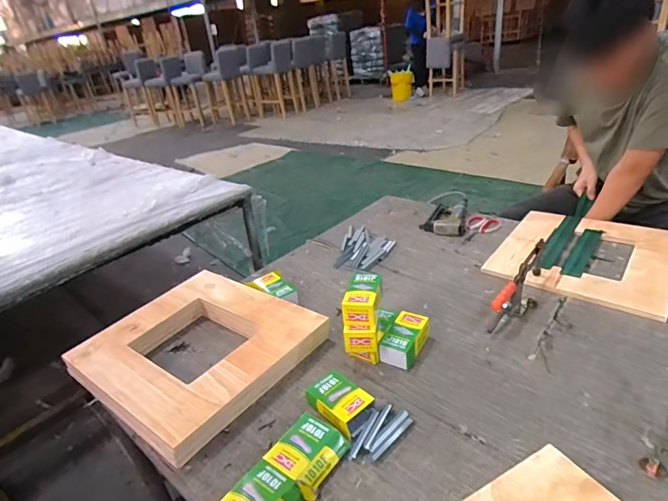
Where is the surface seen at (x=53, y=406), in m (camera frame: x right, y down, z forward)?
(-0.959, 0.533, 1.445)

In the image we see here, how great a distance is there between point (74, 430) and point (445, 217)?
1500 millimetres

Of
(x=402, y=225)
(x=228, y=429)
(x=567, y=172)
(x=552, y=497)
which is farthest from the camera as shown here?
(x=567, y=172)

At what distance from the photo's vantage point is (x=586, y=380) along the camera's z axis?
2.648 feet

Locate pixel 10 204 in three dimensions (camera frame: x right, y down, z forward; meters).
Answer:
(-1.348, -0.189, 1.756)

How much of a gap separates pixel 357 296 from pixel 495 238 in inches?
24.80

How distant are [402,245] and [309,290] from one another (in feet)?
1.136

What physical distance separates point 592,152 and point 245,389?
53.54 inches

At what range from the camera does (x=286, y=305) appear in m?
1.003

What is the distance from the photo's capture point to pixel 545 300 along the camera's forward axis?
3.361ft

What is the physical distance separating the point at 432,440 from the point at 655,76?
113.7 centimetres

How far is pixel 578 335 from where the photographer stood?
0.914 m

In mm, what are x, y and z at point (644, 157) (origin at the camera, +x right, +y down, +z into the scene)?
(892, -268, 1254)

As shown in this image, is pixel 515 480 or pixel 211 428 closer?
pixel 515 480

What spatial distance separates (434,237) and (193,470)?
945 mm

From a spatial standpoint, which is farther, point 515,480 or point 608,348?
point 608,348

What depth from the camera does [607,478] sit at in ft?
2.114

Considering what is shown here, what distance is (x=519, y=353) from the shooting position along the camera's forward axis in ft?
2.889

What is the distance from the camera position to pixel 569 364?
84.4 cm

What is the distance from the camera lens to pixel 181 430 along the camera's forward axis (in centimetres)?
71.4

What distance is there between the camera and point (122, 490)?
1288 millimetres

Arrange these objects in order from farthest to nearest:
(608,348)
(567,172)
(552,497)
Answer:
(567,172)
(608,348)
(552,497)
